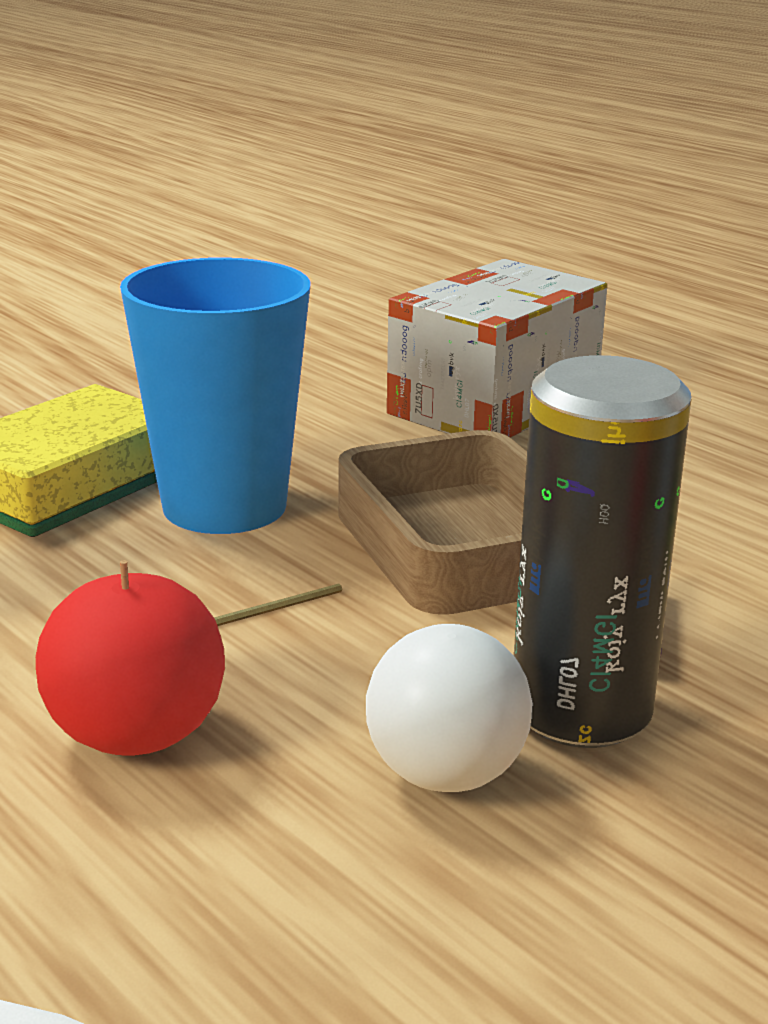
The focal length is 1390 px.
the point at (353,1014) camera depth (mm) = 388
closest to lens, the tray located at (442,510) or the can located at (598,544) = can
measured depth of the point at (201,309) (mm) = 670
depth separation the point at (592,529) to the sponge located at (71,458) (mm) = 189
